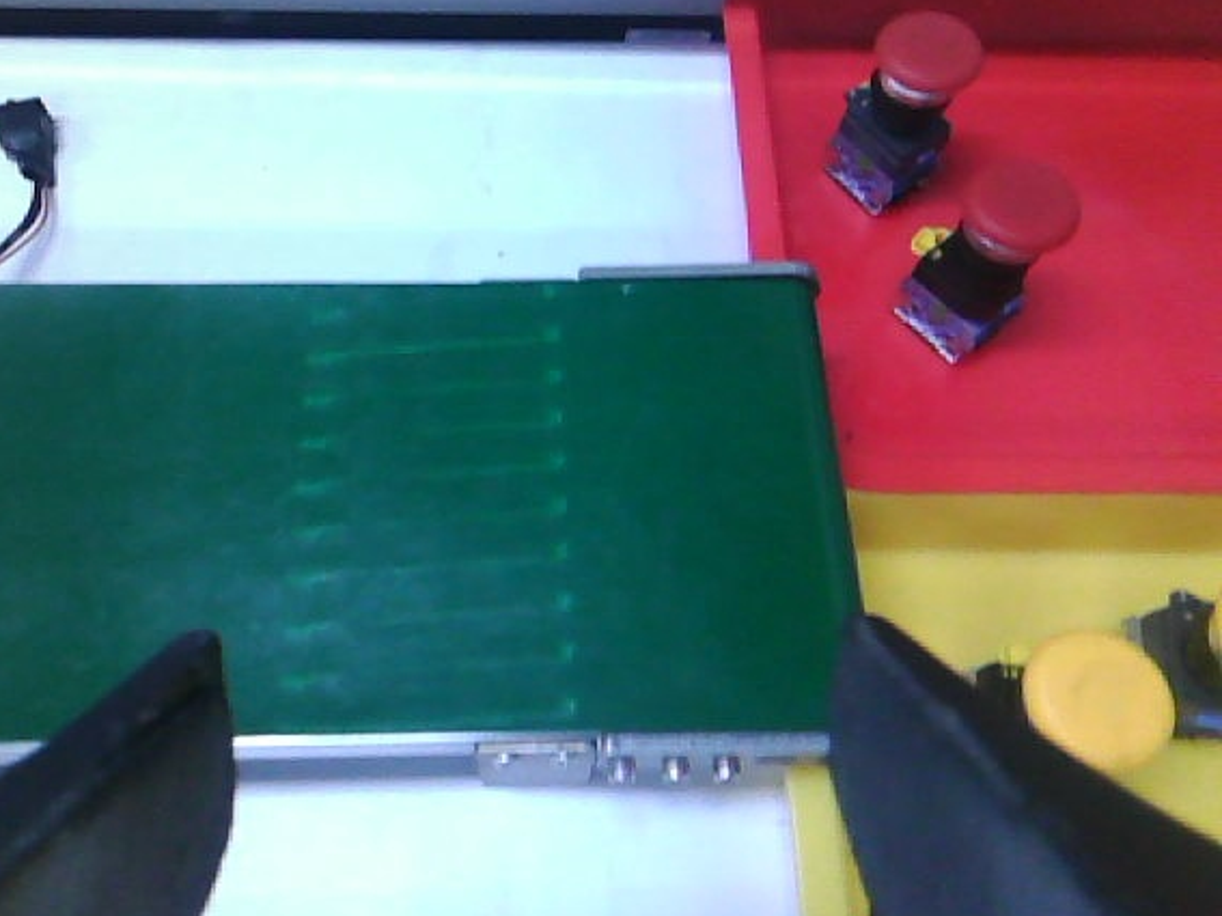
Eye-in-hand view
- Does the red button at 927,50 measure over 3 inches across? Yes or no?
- no
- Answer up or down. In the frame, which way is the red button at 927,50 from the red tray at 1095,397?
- up
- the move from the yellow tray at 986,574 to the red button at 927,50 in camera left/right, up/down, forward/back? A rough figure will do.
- left by 1 inch; up by 7 inches; forward by 1 inch
